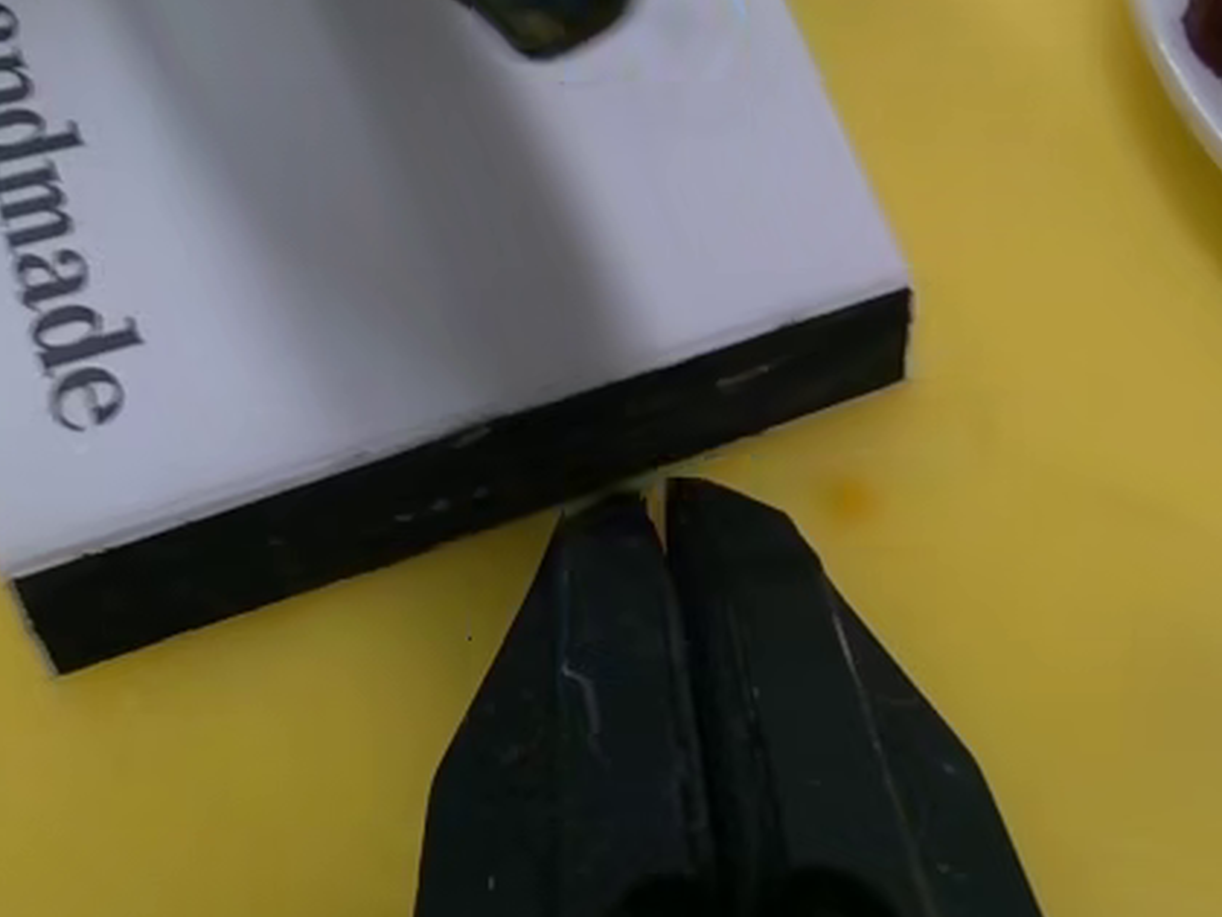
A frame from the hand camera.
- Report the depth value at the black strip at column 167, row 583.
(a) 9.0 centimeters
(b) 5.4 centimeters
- a
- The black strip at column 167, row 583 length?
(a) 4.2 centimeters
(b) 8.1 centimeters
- b
